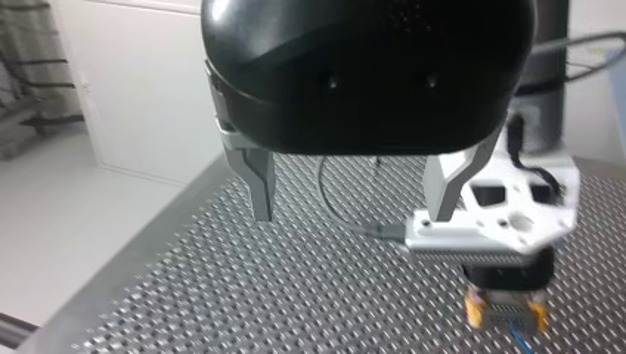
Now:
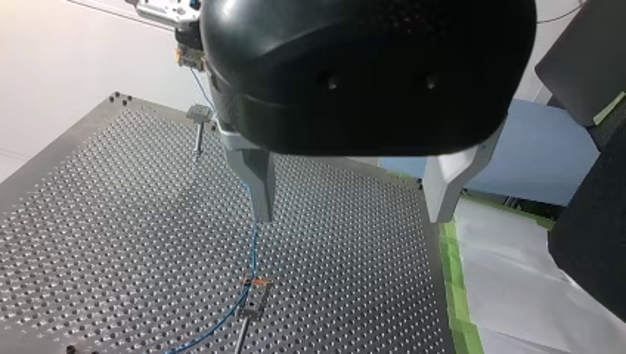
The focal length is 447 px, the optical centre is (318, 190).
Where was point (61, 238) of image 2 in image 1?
[222, 286]
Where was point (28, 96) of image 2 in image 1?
[192, 125]
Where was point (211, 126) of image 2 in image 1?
hidden
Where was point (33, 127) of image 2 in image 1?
[198, 156]
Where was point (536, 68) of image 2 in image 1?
out of view
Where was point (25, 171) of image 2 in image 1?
[182, 200]
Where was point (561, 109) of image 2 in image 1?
out of view
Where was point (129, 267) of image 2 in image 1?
[310, 331]
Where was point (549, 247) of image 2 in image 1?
out of view
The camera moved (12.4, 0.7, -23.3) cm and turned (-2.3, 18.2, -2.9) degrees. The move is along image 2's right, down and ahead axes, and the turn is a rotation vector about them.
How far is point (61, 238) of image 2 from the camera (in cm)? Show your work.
Match in image 1: (222, 286)
Lens distortion: small
With the camera's turn undone = (222, 286) rotated by (2.3, -18.2, 2.9) degrees = (53, 269)
Shift in y = 269 - 238 = 31 px
Pixels from centre = 269 - 190 = 79 px
Depth = (focal length × move down - pixels from centre × move ahead) / shift = (447 × 0.7 - 79 × (-23.3)) / 31 = (312.9 - (-1840.7)) / 31 = 2153.6 / 31 = 69.5 cm
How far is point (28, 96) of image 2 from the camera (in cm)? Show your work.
Match in image 1: (192, 125)
Lens distortion: small
With the camera's turn undone = (192, 125) rotated by (2.3, -18.2, 2.9) degrees = (20, 83)
Shift in y = 83 - 96 = -13 px
Pixels from centre = 83 - 190 = -107 px
Depth = (focal length × move down - pixels from centre × move ahead) / shift = (447 × 0.7 - (-107) × (-23.3)) / (-13) = (312.9 - 2493.1) / (-13) = -2180.2 / (-13) = 167.7 cm
